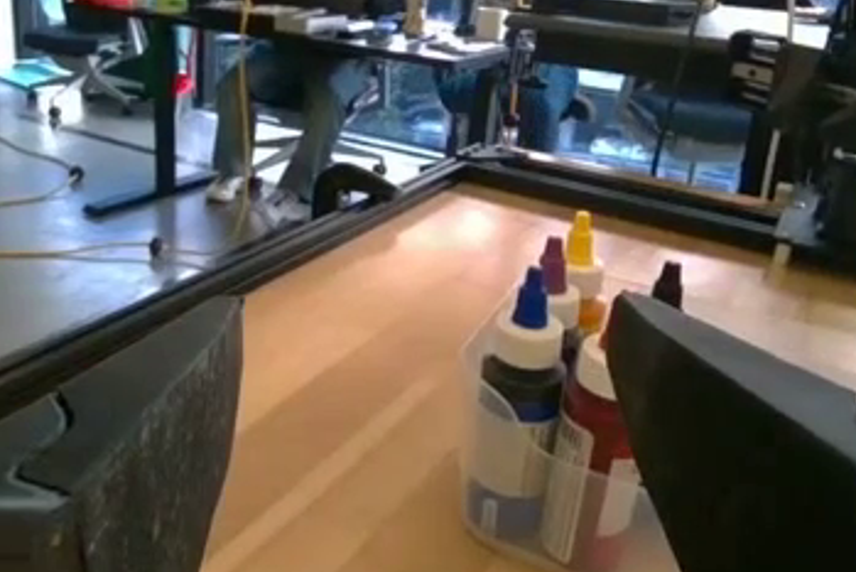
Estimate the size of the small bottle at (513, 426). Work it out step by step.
Real size ≈ 11.9 cm
Edges: (496, 539), (538, 267)
Size in the image = √((538 − 496)² + (539 − 267)²) = 275 px
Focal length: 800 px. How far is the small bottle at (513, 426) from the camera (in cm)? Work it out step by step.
Distance = focal length × real size / size in the image = 800 × 11.9 / 275 = 34.6 cm
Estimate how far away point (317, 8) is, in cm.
252.9
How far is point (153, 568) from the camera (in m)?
0.07
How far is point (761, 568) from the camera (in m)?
0.07
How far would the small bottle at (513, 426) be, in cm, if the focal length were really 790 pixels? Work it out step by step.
Distance = focal length × real size / size in the image = 790 × 11.9 / 275 = 34.2 cm
